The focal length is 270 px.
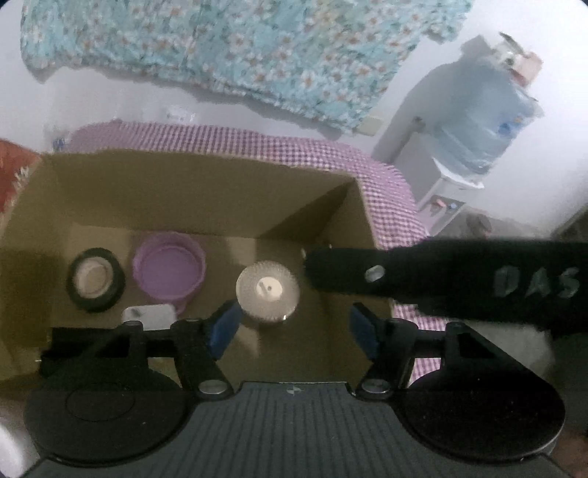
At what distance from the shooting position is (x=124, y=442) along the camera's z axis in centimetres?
3.6

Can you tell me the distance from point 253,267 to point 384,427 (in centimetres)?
20.3

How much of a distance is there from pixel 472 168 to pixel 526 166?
2.364 ft

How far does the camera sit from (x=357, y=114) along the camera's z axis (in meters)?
0.836

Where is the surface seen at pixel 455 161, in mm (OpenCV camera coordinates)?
(533, -270, 777)

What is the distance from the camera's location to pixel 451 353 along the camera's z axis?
0.071 metres

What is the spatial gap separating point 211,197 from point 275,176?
0.210 feet

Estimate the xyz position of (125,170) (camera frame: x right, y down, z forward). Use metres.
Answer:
(-0.150, -0.064, 0.205)

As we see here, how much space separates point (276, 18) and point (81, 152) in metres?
0.653

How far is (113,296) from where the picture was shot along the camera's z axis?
8.61 inches

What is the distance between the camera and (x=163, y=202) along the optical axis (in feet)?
0.805

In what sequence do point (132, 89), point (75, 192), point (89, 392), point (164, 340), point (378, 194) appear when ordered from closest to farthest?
point (89, 392) < point (164, 340) < point (75, 192) < point (378, 194) < point (132, 89)

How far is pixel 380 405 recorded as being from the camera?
0.178 ft

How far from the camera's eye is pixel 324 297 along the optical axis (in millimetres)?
280

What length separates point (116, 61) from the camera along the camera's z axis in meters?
0.566

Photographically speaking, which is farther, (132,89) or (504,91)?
(132,89)

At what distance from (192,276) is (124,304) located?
7.7 cm

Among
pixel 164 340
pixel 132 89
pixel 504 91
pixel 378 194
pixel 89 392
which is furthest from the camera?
pixel 132 89

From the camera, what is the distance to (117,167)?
200 mm

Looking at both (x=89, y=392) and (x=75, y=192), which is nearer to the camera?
(x=89, y=392)

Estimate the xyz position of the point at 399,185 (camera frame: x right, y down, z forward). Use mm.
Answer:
(176, -96, 436)

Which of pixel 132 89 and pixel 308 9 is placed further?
pixel 132 89

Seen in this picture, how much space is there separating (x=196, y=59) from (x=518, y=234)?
2.028 metres
